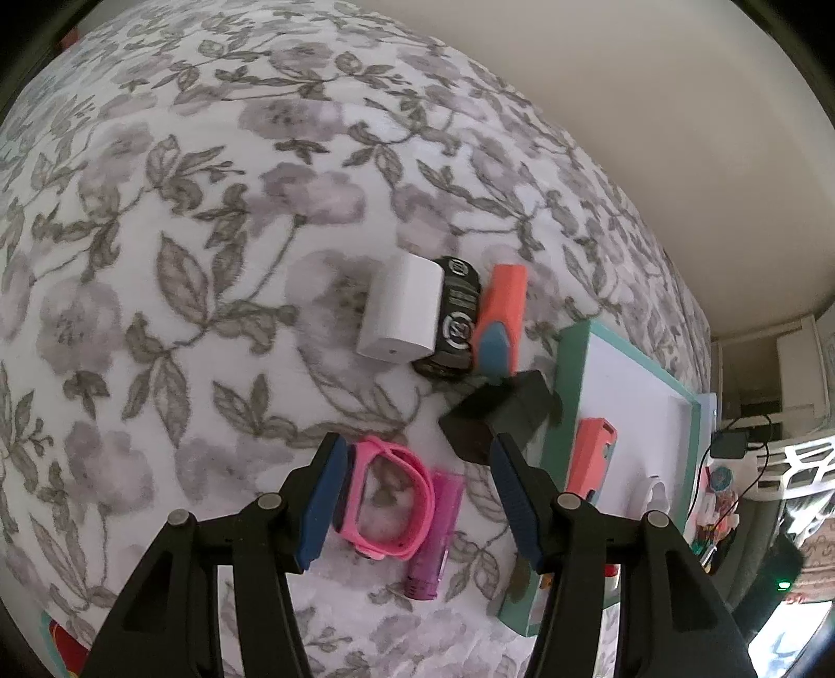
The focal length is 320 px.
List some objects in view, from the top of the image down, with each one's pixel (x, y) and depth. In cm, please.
white cylinder: [401, 316], 13.2 cm
orange stapler: [497, 334], 14.9 cm
black cylindrical container: [452, 359], 16.0 cm
black box: [516, 406], 15.2 cm
orange stapler: [596, 438], 19.8 cm
purple glue stick: [425, 571], 14.9 cm

